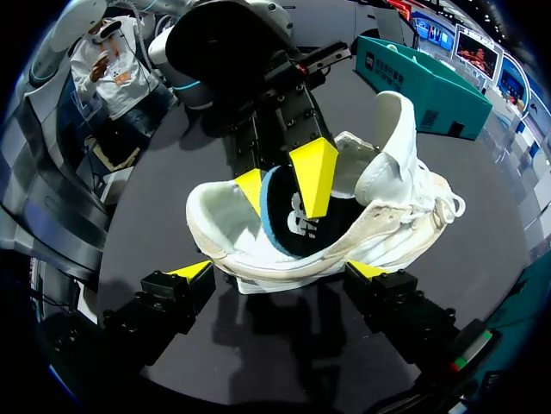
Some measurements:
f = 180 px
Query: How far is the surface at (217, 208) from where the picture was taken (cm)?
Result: 11.9 cm
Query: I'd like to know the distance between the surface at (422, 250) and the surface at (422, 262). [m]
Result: 0.035 m
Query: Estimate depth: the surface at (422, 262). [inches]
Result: 6.4 in
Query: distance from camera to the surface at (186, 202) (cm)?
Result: 24.8 cm
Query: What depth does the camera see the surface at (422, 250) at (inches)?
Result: 5.8 in
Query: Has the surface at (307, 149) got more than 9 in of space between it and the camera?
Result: No
